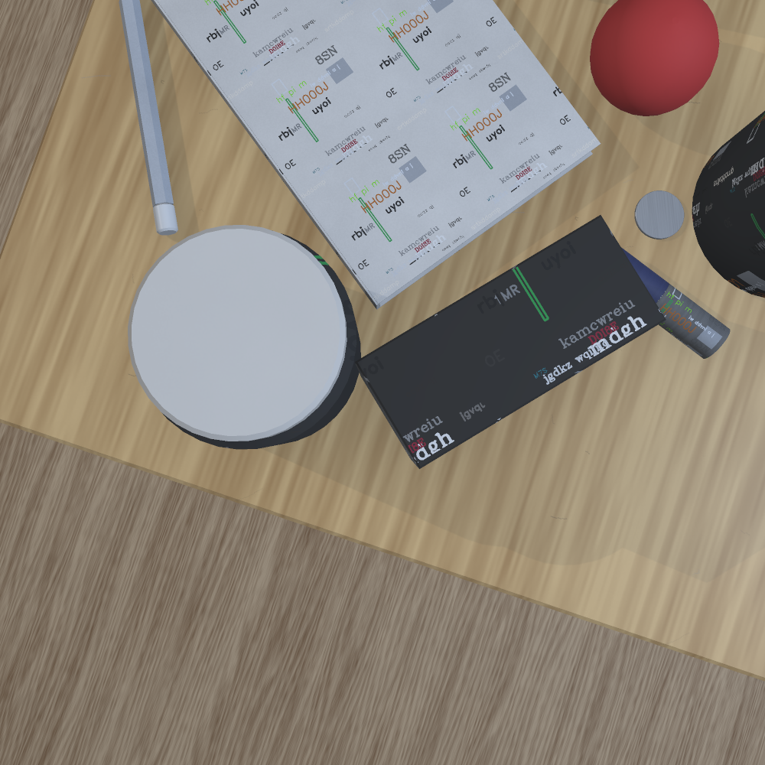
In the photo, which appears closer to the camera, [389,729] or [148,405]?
[148,405]

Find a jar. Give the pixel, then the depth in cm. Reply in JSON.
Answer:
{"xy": [244, 338], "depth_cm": 29.1}

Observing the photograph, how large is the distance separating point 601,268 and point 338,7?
7.57 inches

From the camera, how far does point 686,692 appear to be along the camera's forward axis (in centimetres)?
100.6

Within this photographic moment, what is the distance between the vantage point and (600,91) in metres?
0.375

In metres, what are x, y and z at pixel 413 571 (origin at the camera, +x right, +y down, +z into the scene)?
(0.040, 0.242, 1.014)

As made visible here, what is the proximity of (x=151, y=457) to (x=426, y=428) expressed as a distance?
6.26 inches

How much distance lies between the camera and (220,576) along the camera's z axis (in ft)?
3.324

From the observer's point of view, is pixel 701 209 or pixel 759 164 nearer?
pixel 759 164

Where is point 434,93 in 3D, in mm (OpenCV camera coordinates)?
(25, -139, 380)

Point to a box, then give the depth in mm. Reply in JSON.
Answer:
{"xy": [509, 342], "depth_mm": 297}

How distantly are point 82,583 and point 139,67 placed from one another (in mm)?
794

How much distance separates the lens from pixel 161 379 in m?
0.290

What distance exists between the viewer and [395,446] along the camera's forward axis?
38.6cm

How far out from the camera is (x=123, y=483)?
1019mm

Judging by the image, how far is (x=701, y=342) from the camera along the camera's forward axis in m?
0.373

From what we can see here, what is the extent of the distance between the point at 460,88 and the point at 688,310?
0.496 ft

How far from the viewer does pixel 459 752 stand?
39.44 inches

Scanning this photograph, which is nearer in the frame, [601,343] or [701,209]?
[601,343]
